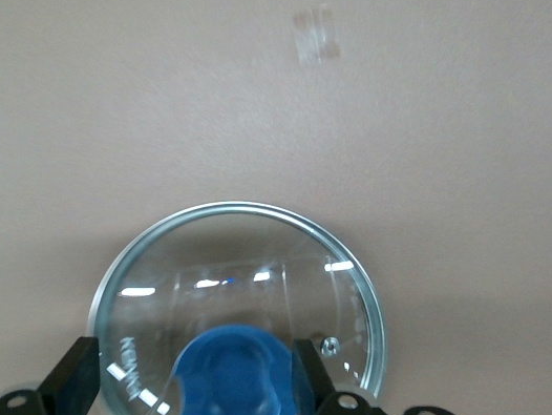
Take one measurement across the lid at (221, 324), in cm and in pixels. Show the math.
Real size ≈ 17.2 cm
Edge pixels: (88, 324), (382, 324)
Apparent size = 382 - 88 = 294 px
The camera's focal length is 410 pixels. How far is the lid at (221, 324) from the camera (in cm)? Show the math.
Distance = focal length · real size / apparent size = 410 · 17.2 / 294 = 24.0 cm
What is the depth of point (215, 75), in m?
0.233
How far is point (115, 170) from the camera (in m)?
0.238
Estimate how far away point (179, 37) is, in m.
0.233
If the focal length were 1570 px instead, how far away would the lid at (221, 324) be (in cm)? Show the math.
Distance = focal length · real size / apparent size = 1570 · 17.2 / 294 = 91.9 cm
